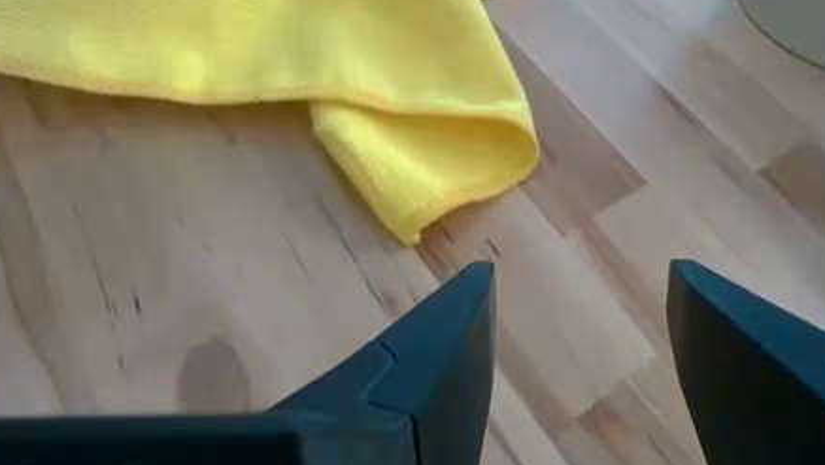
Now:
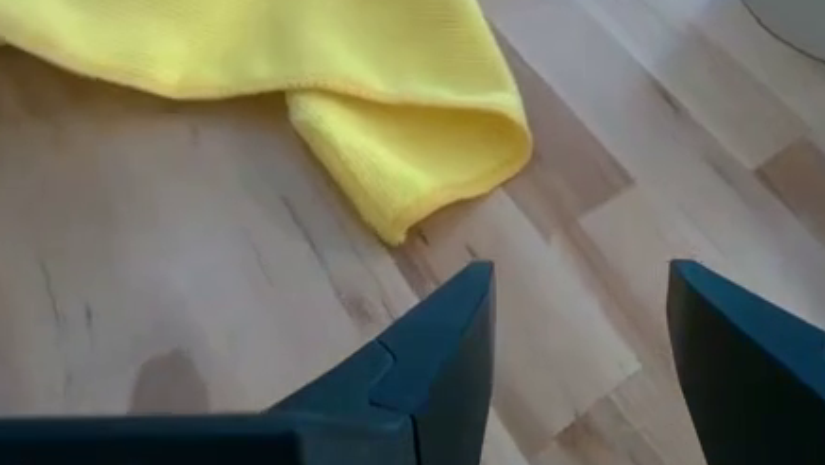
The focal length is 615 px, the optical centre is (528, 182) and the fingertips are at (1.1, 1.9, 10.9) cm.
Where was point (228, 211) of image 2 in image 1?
[262, 209]
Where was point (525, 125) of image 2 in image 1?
[533, 132]
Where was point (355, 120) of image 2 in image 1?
[372, 128]
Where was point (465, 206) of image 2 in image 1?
[479, 207]
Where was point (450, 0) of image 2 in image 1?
[460, 13]
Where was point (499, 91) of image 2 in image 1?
[508, 100]
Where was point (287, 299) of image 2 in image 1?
[321, 291]
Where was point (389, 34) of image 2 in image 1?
[403, 47]
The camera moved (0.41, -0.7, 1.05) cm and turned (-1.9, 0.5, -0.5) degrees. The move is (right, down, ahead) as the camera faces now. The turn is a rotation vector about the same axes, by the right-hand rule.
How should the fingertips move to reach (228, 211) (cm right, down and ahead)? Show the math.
In image 1: (262, 209)
Lens distortion: small
Corrected for the turn = (262, 209) rotated by (1.9, -0.5, 0.5) degrees = (256, 186)
Disparity in x = 256 - 228 = 28 px
Pixels from centre = 256 - 528 = -272 px
Depth = (focal length × move right - pixels from centre × move ahead) / disparity = (615 × 0.41 - (-272) × 1.05) / 28 = (252.15 - (-285.6)) / 28 = 537.75 / 28 = 19.2 cm
Right of the camera = (x - centre x) × depth / focal length = (228 - 528) × 19.2 / 615 = -9.4 cm
Down from the camera = (y - centre y) × depth / focal length = (211 - 182) × 19.2 / 615 = 0.9 cm
Offset = (right, down, depth) - fingertips = (-9.4, 0.9, 19.2) - (1.1, 1.9, 10.9) = (-10.5, -1.0, 8.3) cm
Between the fingers? no
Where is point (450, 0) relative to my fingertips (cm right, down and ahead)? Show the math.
In image 1: (460, 13)
Lens distortion: small
Corrected for the turn = (460, 13) rotated by (1.9, -0.5, 0.5) degrees = (455, -10)
Disparity in y = -10 - 0 = -10 px
Pixels from centre = -10 - 182 = -192 px
Depth = (focal length × move down - pixels from centre × move ahead) / disparity = (615 × (-0.7) - (-192) × 1.05) / (-10) = (-430.5 - (-201.6)) / (-10) = -228.9 / (-10) = 22.9 cm
Right of the camera = (x - centre x) × depth / focal length = (450 - 528) × 22.9 / 615 = -2.9 cm
Down from the camera = (y - centre y) × depth / focal length = (0 - 182) × 22.9 / 615 = -6.8 cm
Offset = (right, down, depth) - fingertips = (-2.9, -6.8, 22.9) - (1.1, 1.9, 10.9) = (-4.0, -8.7, 12.0) cm
Between the fingers? no
